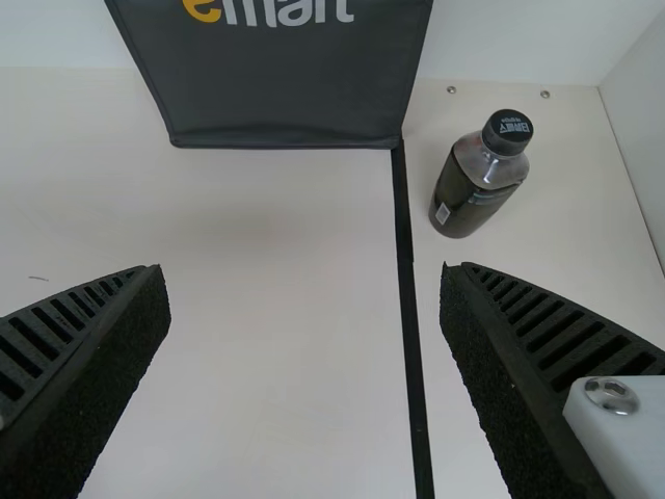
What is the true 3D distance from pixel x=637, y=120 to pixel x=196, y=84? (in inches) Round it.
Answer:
Around 22 in, point to point.
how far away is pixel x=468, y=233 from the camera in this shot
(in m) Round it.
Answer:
Pixel x=468, y=233 sits about 0.47 m away.
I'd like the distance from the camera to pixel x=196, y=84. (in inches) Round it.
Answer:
About 17 in.
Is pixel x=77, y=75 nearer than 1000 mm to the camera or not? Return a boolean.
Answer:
true
